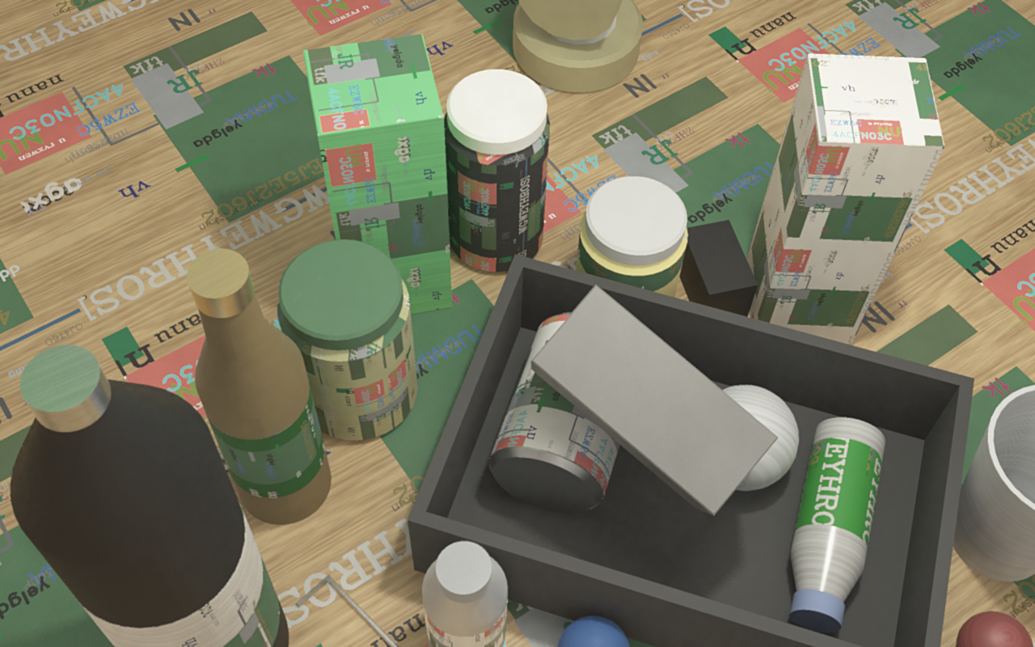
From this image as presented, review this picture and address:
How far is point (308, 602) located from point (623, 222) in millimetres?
309

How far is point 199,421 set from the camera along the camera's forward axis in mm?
532

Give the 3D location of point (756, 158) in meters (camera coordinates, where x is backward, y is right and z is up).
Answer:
(-0.939, 0.188, 0.129)

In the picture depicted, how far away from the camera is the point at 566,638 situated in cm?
68.8

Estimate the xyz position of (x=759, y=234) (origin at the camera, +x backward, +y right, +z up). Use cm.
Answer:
(-83.3, 16.9, 6.2)

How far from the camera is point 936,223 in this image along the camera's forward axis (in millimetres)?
907

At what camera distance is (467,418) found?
0.737 metres

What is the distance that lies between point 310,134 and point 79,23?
23.8cm

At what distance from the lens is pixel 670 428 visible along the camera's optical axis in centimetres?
65.3

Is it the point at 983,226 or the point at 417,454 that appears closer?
the point at 417,454

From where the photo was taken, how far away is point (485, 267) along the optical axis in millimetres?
863

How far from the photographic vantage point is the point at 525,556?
67.3cm

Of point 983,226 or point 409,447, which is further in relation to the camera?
point 983,226

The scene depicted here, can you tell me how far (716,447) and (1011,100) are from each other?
50.8 centimetres

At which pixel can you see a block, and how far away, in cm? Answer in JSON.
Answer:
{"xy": [652, 402], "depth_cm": 65.4}

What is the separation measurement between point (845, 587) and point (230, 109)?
59.0 cm

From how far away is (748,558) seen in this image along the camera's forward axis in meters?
0.751

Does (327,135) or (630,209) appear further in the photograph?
(630,209)
